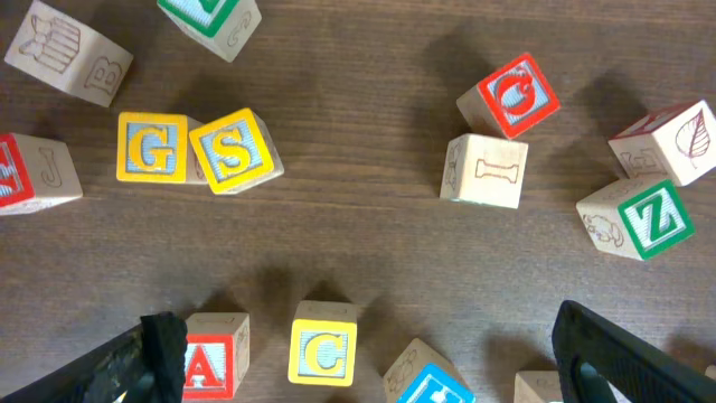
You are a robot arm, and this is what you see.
Looking at the spot at pixel (179, 121) and the spot at pixel (662, 308), the one further back is the spot at pixel (662, 308).
The estimated depth of the spot at pixel (653, 86) from the camera is 20.1 centimetres.
The Euclidean distance from the spot at pixel (179, 121) to the spot at pixel (653, 86) measures 25.0 centimetres.
From the lens, the spot at pixel (597, 280) is about 20.2 centimetres away.
The real-world distance between the spot at pixel (265, 314) and the spot at pixel (273, 288) is approximately 1.5 centimetres.
From the viewpoint of this photo, the spot at pixel (273, 288) is 19.5 centimetres away.
In this image, the depth of the spot at pixel (378, 18) is roughly 19.4 centimetres.
